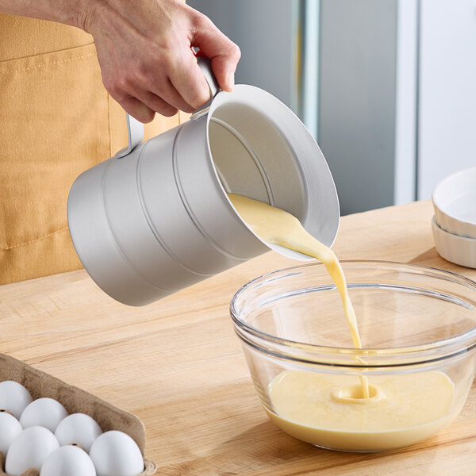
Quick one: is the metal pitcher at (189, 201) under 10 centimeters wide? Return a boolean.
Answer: False
